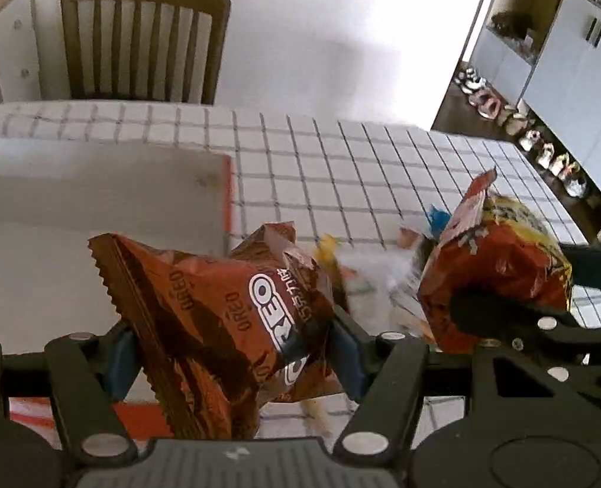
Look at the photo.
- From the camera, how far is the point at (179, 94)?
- 107 centimetres
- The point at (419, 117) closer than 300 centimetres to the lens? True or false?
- true
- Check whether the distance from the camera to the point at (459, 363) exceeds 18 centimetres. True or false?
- false
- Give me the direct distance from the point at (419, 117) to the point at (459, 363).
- 143 centimetres
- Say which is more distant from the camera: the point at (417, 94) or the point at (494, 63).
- the point at (494, 63)
